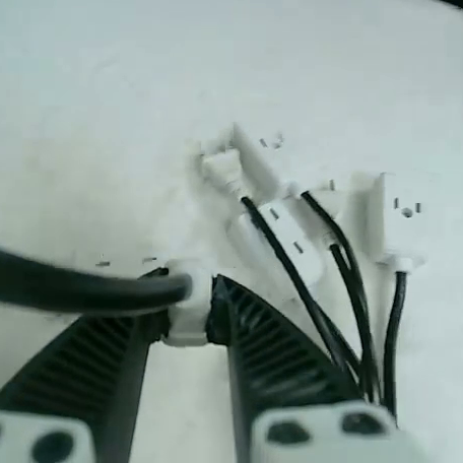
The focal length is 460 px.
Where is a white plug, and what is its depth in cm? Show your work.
Position in the image: (398, 213)
Endpoints: (394, 269), (403, 180)
Apparent span = √((403 − 394)² + (269 − 180)²) = 89 px
Real span ≈ 4.9 cm
Depth = focal length × real span / apparent span = 460 × 4.9 / 89 = 25.3 cm
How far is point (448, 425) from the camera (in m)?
0.207
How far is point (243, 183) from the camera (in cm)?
25.5
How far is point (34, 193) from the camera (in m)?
0.240
